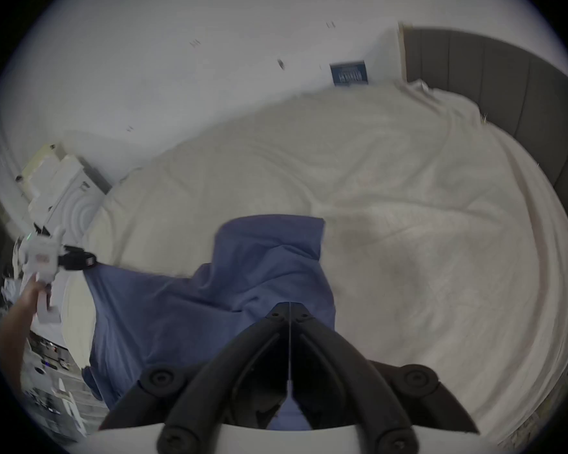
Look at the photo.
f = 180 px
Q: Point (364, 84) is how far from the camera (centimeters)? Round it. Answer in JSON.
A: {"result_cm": 59}
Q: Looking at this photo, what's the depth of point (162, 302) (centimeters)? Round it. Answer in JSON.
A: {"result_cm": 24}
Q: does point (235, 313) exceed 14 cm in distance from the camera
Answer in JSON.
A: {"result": true}
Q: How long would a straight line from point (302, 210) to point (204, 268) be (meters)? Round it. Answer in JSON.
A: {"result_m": 0.17}
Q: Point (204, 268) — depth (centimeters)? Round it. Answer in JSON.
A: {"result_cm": 26}
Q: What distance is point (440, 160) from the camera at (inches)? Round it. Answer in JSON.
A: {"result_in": 9}
